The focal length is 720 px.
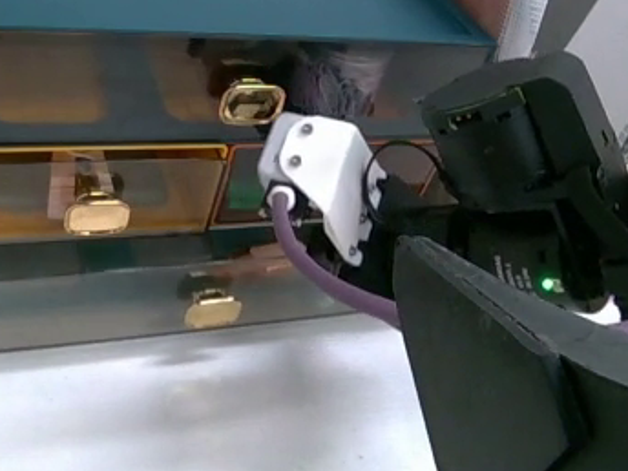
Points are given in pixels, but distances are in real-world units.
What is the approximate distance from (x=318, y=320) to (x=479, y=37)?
0.241m

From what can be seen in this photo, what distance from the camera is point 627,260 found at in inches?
12.64

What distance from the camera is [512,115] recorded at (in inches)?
12.68

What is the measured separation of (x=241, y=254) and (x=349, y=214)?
152mm

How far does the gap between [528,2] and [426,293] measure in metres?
0.353

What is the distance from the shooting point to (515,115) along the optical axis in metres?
0.321

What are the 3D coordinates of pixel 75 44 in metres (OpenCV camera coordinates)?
(-0.122, -0.098, 0.348)

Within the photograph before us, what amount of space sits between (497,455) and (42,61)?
1.042 feet

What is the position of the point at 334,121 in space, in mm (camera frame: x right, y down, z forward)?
(10, -60, 377)

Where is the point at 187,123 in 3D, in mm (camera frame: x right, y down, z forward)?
(-75, -66, 413)

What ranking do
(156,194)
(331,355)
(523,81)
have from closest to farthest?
1. (523,81)
2. (156,194)
3. (331,355)

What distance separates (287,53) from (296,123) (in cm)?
4.8

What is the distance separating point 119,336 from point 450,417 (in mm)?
411

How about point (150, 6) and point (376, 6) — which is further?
point (376, 6)

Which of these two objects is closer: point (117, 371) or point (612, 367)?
point (612, 367)

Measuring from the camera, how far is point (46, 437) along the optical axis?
0.432 meters

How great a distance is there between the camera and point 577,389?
81 mm

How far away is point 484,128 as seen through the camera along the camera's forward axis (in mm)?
329

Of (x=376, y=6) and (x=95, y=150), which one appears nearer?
(x=95, y=150)

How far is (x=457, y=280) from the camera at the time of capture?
11.8 cm

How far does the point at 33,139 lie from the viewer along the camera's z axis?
38.0 centimetres

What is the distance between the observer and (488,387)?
10.4 cm

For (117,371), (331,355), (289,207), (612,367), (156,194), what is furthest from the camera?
(331,355)
